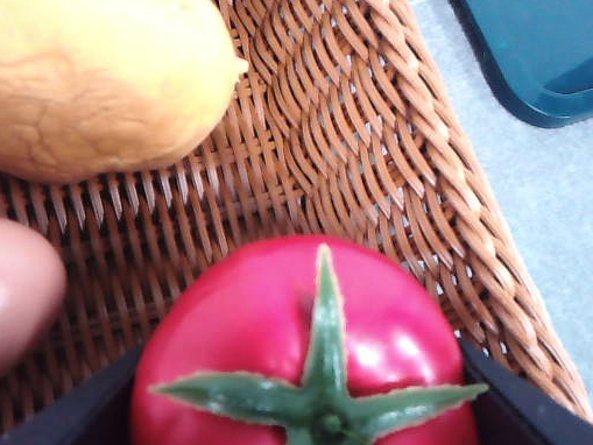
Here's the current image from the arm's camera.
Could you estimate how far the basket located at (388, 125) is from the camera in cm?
15.0cm or so.

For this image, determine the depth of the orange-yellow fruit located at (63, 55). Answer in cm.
Roughly 12.2cm from the viewpoint.

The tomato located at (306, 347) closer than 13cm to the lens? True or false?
true

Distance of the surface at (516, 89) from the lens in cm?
Somewhere near 21.8cm.

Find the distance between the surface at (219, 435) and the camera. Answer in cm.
8.5cm.

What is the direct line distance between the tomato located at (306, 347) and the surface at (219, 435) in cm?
About 2.0cm apart.

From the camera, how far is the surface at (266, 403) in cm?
Roughly 8.3cm.

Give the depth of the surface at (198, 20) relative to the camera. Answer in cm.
Around 14.2cm.

